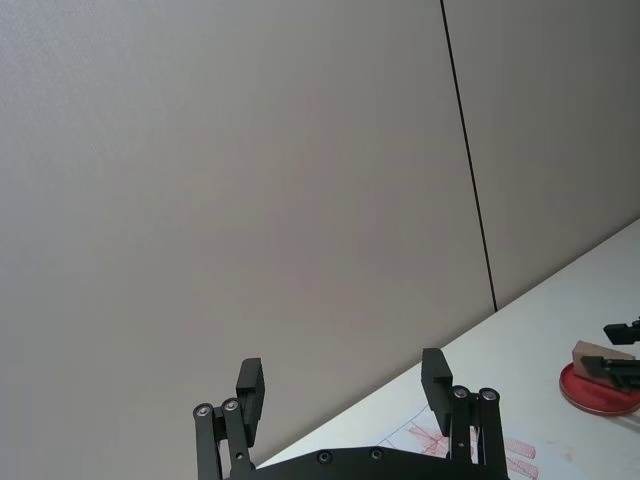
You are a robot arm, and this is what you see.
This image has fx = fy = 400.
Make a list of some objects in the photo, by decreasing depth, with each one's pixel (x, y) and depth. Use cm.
1. red round dish: [590, 397]; 34.5 cm
2. white paper sheet: [527, 459]; 31.0 cm

